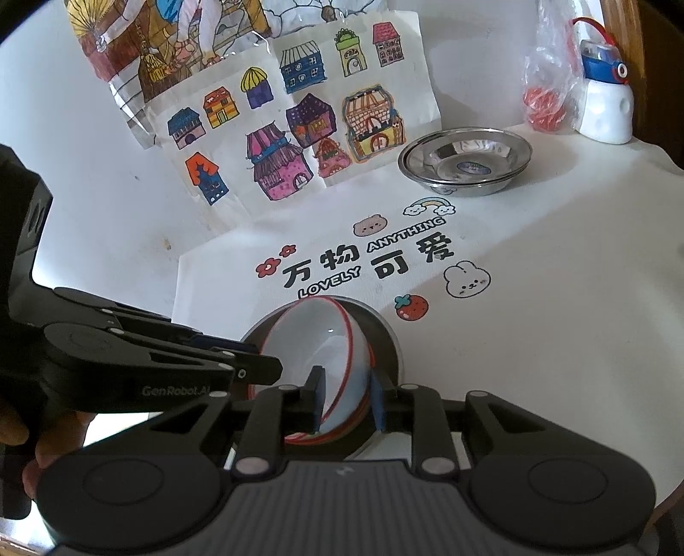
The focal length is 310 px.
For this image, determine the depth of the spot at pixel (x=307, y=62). It's 12.4 inches away.
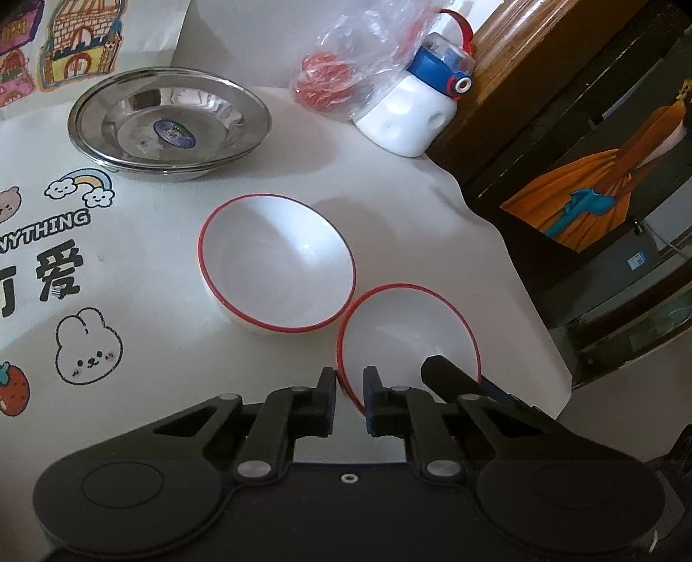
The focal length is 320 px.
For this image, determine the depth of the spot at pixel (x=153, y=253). It's 6.6 inches away.
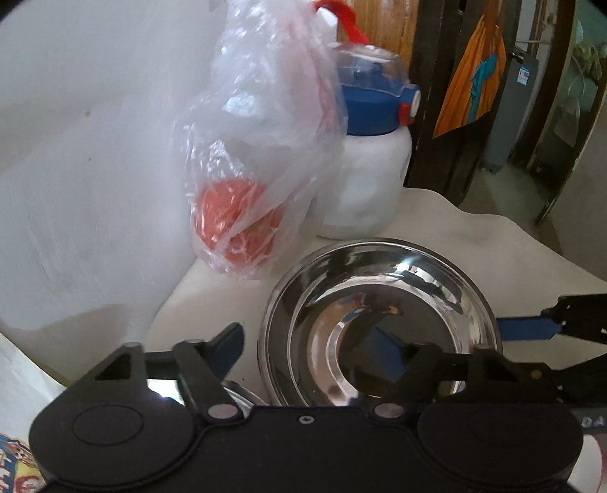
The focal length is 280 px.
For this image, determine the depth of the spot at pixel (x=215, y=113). It's 5.2 inches away.
